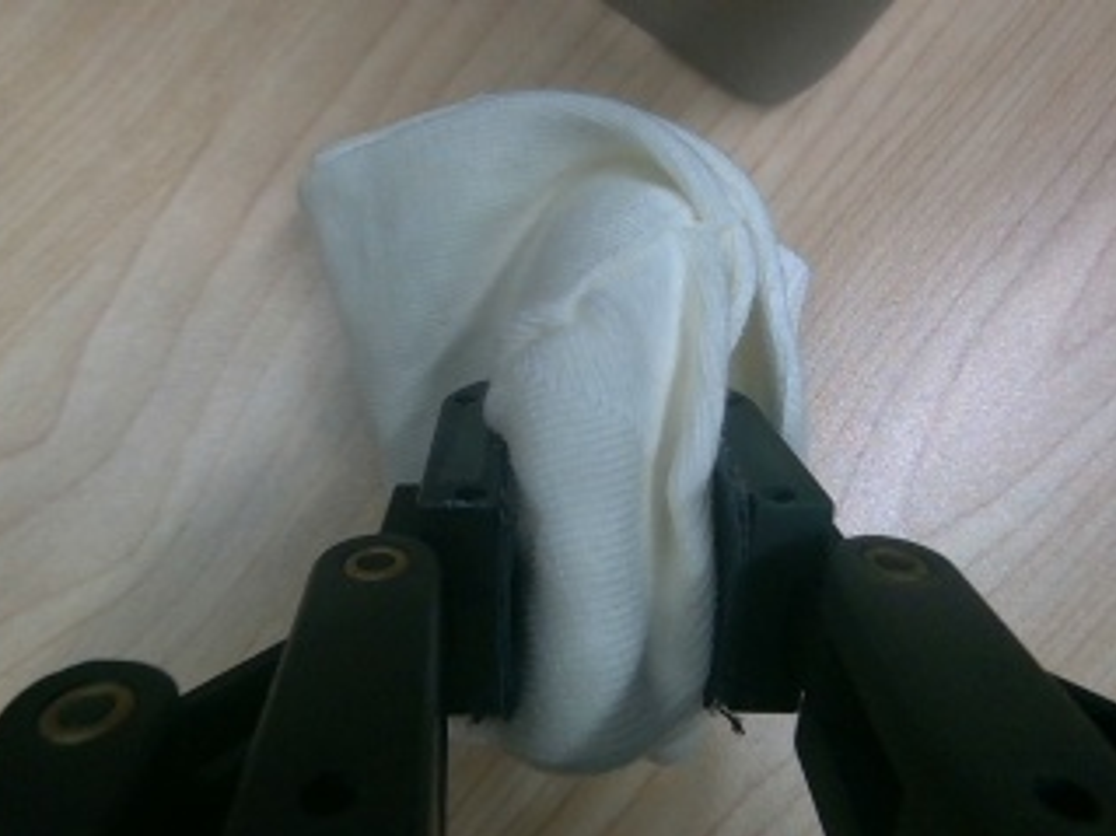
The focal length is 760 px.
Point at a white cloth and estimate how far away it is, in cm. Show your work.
Pixel: (561, 264)
Opposite edges: (511, 95), (703, 709)
Size in the image = √((703 − 511)² + (709 − 95)²) = 643 px
Actual size ≈ 7.9 cm
Distance = focal length × actual size ÷ size in the image = 760 × 7.9 ÷ 643 = 9.3 cm
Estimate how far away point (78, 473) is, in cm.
12.6
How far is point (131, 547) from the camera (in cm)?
12.4
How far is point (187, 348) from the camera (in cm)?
12.7
